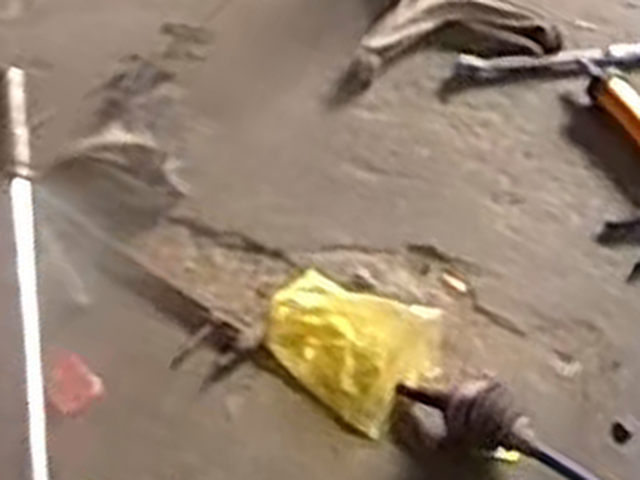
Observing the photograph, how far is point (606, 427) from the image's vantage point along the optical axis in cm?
189.7

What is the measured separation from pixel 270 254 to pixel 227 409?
286mm

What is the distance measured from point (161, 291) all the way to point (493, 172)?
0.540m

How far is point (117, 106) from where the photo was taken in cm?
232.3

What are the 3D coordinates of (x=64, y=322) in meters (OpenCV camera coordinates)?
(-0.343, 0.111, 2.036)

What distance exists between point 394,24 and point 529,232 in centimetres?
49.9

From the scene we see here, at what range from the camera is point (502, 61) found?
2.379 metres

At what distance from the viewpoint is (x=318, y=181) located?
222.3 cm

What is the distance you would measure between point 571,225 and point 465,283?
19.6cm

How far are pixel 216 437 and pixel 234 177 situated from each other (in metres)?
0.469

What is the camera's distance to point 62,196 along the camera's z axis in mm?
2171

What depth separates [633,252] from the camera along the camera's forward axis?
2.077 m

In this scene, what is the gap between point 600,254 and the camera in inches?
82.07

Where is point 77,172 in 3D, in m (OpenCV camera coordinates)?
(-0.357, -0.102, 2.213)

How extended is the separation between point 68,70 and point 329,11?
0.427 meters

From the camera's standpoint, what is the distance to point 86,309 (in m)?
2.045

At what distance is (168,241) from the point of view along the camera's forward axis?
2146mm

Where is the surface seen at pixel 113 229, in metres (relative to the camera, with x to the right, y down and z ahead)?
(-0.293, -0.017, 2.141)
